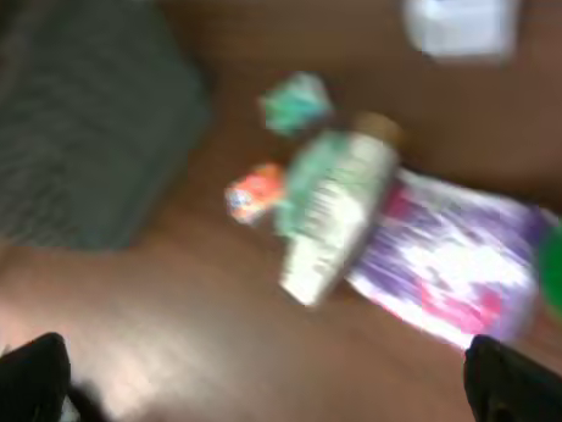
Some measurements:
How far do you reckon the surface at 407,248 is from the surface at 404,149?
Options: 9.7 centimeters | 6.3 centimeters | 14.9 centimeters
14.9 centimeters
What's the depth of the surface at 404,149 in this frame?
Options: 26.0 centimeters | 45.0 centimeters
45.0 centimeters
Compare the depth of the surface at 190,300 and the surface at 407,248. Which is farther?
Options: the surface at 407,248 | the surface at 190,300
the surface at 190,300
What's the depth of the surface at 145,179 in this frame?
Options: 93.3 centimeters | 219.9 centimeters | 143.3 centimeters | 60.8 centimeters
60.8 centimeters
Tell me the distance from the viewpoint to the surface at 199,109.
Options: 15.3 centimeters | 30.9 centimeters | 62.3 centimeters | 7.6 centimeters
62.3 centimeters
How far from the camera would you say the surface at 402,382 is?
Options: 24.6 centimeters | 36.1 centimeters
36.1 centimeters
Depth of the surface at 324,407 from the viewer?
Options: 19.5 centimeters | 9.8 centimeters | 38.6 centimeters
38.6 centimeters
